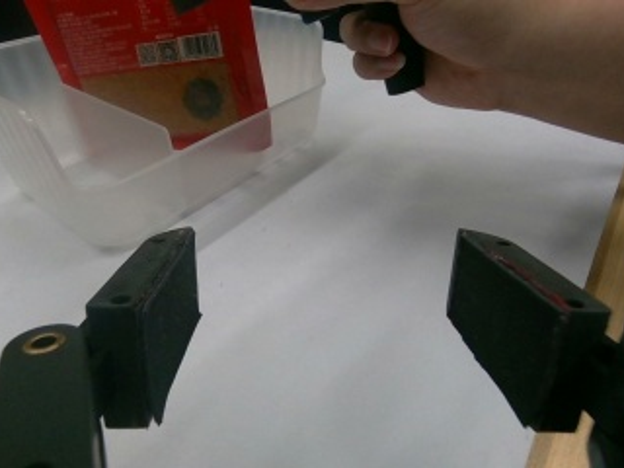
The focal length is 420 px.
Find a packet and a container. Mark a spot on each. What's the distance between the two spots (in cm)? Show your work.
Packet: pixel (160, 55), depth ≈ 28.0 cm
Container: pixel (88, 156), depth ≈ 33.0 cm
Difference across the image ≈ 9.2 cm
Depth difference = 33.0 − 28.0 = 5.0 cm
Total distance = √(difference across the image² + depth difference²) = √(9.2² + 5.0²) = 10.5 cm
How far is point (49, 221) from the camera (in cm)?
27.9
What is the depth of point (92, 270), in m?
0.245
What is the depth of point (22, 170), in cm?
26.1
